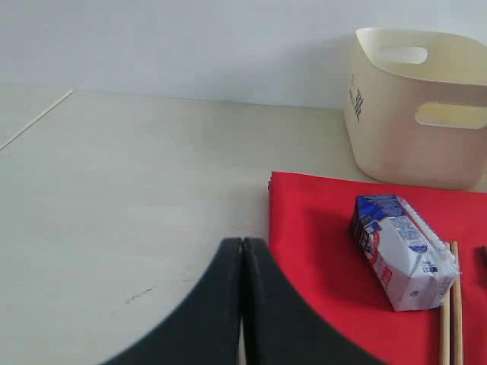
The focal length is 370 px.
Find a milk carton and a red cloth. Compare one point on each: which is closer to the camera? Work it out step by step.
Milk carton: pixel (415, 266), depth ≈ 30.1 cm
Red cloth: pixel (315, 251), depth ≈ 36.7 cm
Comparison: 30.1 < 36.7
Answer: milk carton
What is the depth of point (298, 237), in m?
0.375
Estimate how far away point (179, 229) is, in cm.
40.2
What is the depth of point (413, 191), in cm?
44.7
